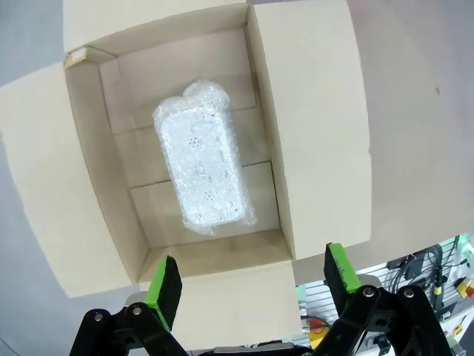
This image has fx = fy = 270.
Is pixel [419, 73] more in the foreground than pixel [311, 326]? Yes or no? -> yes
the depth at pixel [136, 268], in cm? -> 40.4cm
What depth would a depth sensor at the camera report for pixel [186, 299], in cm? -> 38.6cm
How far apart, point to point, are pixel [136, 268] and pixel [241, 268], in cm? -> 17.2cm
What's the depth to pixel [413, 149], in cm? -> 43.3cm
